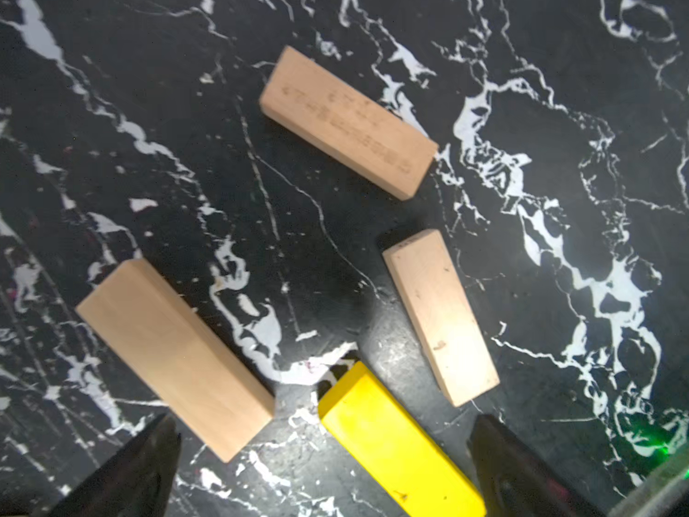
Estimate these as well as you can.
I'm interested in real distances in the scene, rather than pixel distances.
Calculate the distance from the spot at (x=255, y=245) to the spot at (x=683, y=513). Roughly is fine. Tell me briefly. Just about 11 inches.
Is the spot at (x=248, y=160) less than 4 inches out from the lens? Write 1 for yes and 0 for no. 0
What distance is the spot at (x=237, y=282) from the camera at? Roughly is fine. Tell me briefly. Somewhere near 6 inches.
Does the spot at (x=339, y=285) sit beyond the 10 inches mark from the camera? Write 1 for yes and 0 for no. 0
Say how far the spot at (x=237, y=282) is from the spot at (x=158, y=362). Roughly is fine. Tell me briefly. About 2 inches apart.
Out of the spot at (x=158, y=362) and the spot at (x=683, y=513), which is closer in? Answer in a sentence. The spot at (x=158, y=362) is the nearer one.
